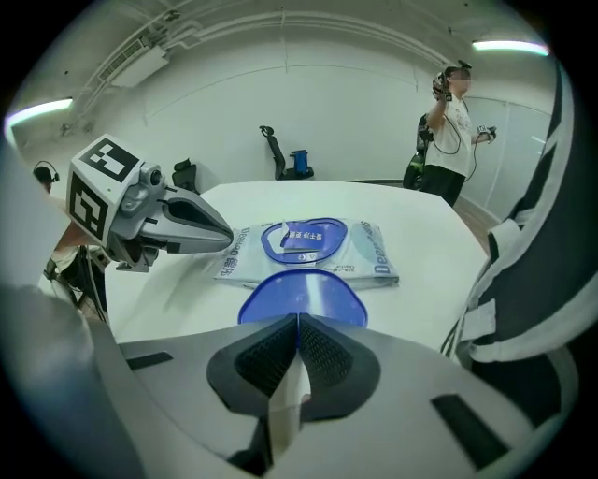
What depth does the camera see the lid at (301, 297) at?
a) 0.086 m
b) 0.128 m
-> b
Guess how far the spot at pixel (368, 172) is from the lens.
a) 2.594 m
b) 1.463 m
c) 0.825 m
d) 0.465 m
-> a
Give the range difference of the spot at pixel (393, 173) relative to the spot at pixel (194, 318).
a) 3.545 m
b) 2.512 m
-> b
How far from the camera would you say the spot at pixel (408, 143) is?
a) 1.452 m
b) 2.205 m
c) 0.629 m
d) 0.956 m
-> b
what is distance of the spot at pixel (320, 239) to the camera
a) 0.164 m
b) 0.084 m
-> a
